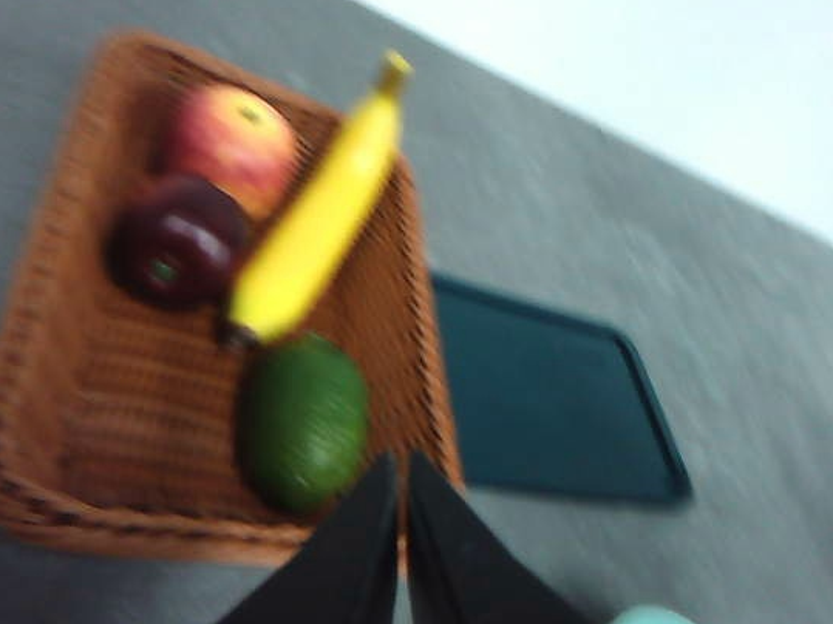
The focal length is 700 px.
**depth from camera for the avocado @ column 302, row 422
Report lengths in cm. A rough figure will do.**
It's roughly 30 cm from the lens.

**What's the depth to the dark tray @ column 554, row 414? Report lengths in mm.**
488 mm.

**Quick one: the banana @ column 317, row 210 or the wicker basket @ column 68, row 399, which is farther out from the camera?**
The banana, by depth.

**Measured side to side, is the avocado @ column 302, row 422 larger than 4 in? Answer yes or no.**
no

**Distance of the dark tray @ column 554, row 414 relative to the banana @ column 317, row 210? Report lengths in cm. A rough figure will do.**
I get 22 cm.

